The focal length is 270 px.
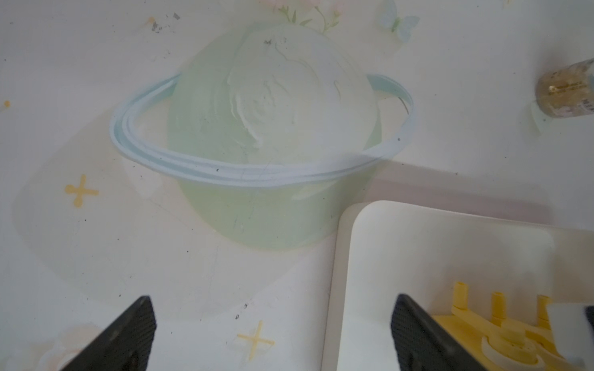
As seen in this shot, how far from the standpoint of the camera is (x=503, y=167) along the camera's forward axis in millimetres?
304

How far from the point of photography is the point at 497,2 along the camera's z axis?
0.973 ft

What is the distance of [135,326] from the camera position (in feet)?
0.275

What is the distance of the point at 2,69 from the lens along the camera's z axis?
183 millimetres

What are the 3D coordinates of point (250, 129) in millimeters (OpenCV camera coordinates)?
(-42, -46, 231)

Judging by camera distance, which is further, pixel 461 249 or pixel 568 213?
pixel 568 213

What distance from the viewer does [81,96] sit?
197mm

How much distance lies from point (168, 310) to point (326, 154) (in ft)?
0.598

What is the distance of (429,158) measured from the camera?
0.917 feet

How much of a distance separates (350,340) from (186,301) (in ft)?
0.496

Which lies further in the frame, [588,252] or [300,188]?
[588,252]

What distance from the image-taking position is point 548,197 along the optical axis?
1.053 feet

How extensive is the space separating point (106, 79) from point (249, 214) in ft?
0.513

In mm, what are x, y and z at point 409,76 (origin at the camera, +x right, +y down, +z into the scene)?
(111, -103, 271)

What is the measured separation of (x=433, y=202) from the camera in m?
0.283

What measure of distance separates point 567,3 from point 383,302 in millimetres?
383

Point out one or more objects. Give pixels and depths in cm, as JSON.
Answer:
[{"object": "white tray", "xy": [420, 251], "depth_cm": 28.0}]

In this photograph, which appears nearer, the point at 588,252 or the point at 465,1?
the point at 465,1
